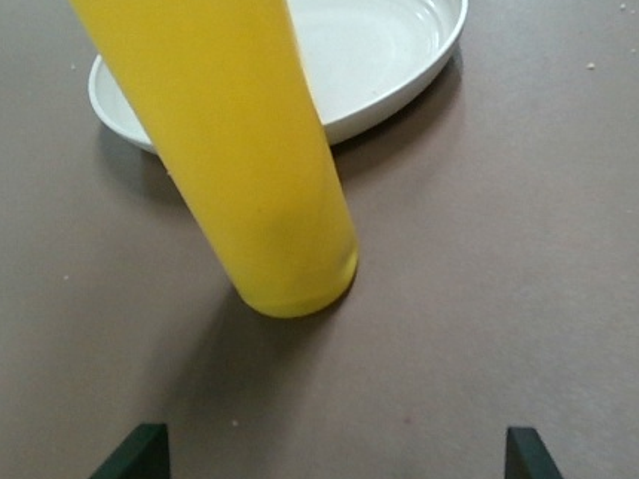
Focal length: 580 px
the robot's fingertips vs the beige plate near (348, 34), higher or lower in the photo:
Lower.
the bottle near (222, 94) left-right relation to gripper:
Left.
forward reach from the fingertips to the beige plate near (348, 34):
17.1 cm.
